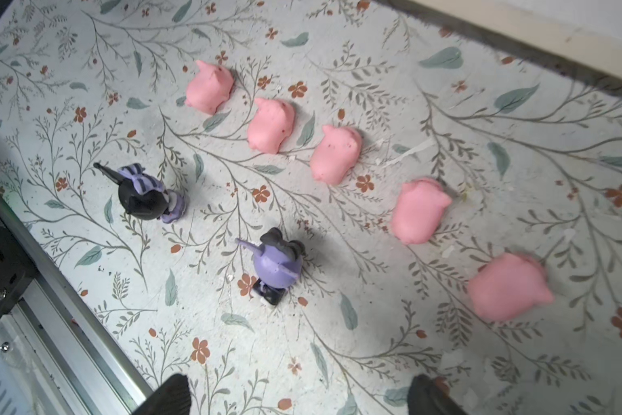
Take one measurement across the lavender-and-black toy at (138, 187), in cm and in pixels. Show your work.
Actual size ≈ 2.9 cm
Edge pixels: (124, 208), (148, 175)
Size in the image = sqrt((148 - 124)^2 + (208 - 175)^2) = 41 px
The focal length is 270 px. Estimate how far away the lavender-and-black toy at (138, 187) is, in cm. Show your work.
Depth = focal length * actual size / size in the image = 270 * 2.9 / 41 = 19.1 cm
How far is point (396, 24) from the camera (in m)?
0.235
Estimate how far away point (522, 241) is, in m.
0.185
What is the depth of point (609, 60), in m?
0.140
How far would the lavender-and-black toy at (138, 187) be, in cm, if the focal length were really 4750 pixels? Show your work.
Depth = focal length * actual size / size in the image = 4750 * 2.9 / 41 = 336.0 cm
